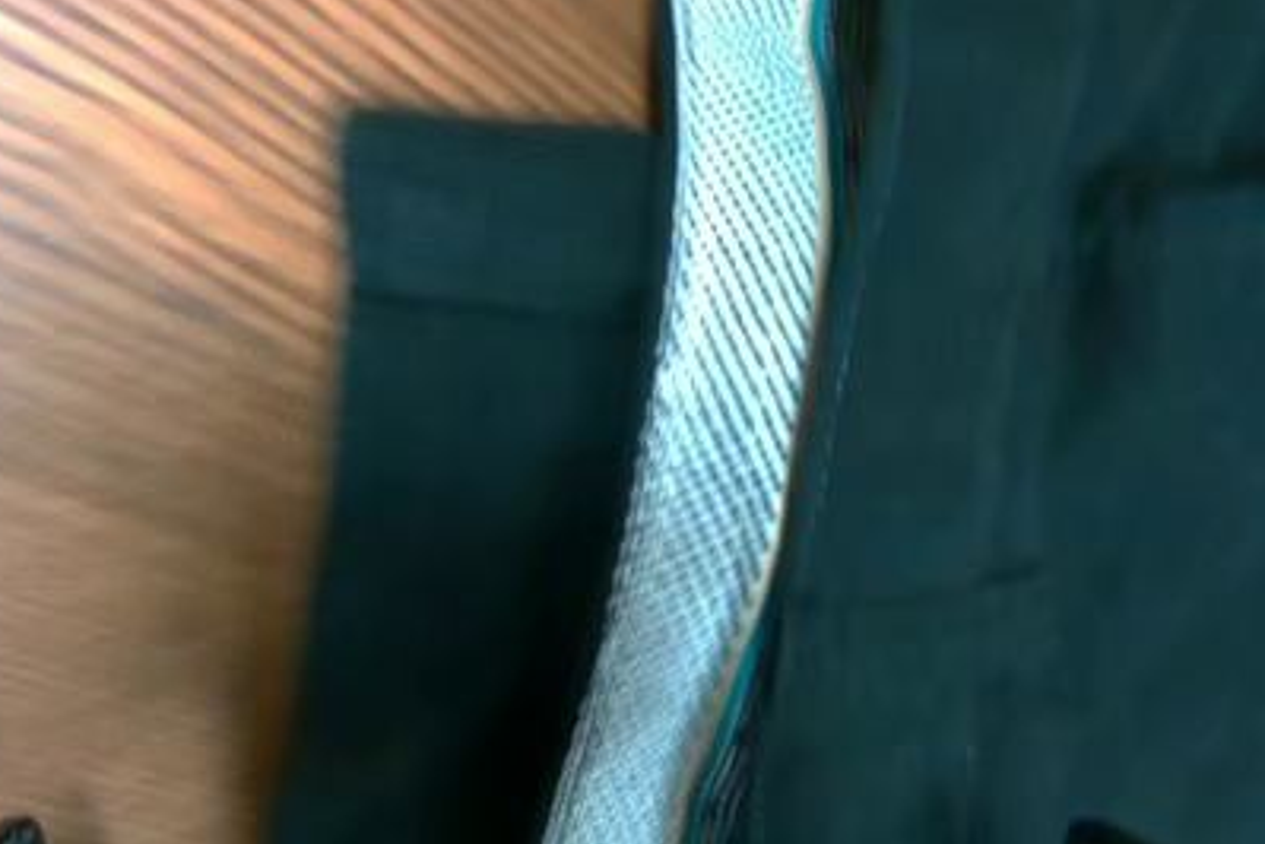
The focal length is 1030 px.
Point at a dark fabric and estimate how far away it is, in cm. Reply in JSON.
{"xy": [502, 214], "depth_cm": 12.0}
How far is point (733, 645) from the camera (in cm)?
13.5
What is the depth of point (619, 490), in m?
0.13
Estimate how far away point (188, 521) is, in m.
0.11
